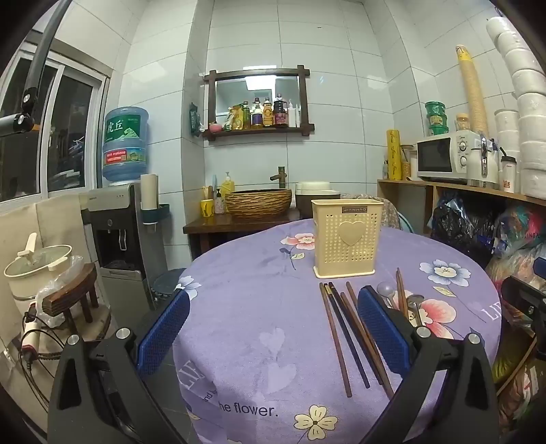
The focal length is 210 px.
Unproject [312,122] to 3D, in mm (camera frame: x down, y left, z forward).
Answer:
(-766, -279, 1345)

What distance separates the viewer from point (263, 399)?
0.16m

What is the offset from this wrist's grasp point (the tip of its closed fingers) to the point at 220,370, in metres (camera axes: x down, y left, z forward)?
(0.128, 0.062, 0.067)

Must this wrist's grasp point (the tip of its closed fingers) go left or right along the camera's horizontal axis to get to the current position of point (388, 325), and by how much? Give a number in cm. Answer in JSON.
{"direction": "right", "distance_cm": 5.0}

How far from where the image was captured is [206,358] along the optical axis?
0.21 metres

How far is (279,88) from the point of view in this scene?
1.28m

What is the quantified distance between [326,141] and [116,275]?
156.4 centimetres

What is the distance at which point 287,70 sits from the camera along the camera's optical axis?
1.20 m

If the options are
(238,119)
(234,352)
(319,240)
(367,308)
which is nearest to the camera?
(367,308)

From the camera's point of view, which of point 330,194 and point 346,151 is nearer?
point 330,194

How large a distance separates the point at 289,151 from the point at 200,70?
2.973 feet

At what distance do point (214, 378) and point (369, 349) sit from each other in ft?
0.61

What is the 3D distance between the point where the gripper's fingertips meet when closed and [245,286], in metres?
0.28

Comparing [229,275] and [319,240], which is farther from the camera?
[229,275]

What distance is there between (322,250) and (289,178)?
43.47 inches

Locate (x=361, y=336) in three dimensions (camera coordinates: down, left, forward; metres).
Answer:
(0.142, -0.117, 0.235)

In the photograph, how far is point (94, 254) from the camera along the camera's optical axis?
0.80 metres

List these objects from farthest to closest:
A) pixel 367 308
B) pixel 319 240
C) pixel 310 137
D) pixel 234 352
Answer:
pixel 310 137, pixel 319 240, pixel 234 352, pixel 367 308

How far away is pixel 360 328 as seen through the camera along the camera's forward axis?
0.25 m

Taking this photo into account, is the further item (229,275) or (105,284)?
(105,284)

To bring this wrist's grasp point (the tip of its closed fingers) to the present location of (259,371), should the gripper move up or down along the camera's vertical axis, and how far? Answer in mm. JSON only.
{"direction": "down", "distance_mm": 125}

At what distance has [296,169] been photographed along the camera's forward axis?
56.00 inches

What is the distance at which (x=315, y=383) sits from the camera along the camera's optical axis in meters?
0.17

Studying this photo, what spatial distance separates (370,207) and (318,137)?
46.35 inches

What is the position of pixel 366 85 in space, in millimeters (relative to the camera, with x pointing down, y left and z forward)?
(-1147, -742, 1263)

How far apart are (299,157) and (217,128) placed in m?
0.60

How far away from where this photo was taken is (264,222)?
1016mm
